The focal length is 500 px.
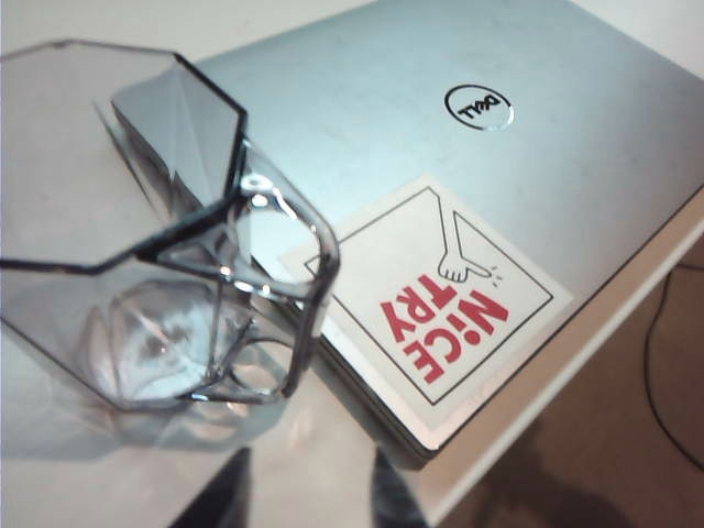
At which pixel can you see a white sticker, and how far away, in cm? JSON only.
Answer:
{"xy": [435, 303], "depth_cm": 20.5}

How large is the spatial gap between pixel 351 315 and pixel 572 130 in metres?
0.18

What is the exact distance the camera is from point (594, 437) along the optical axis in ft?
3.21

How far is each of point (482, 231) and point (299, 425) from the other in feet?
0.39

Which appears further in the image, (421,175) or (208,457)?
(421,175)

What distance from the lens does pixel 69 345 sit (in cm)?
19.3

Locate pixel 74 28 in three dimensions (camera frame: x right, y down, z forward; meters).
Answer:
(-0.182, -0.150, 0.317)

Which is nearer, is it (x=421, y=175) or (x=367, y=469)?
(x=367, y=469)

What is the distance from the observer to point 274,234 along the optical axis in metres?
0.22

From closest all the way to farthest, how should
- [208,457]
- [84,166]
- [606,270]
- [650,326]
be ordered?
[208,457]
[606,270]
[84,166]
[650,326]

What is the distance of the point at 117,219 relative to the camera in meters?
0.23

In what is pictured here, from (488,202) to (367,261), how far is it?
71mm

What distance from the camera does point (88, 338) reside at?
195mm

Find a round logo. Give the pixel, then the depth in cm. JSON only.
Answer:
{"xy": [479, 106], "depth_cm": 28.6}

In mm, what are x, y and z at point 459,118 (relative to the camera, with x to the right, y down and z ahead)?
(54, -82, 277)

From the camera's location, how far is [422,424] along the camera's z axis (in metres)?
0.18

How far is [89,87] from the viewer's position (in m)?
0.28

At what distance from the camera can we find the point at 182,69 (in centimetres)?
26.9

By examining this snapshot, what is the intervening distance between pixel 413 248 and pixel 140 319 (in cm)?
11.8
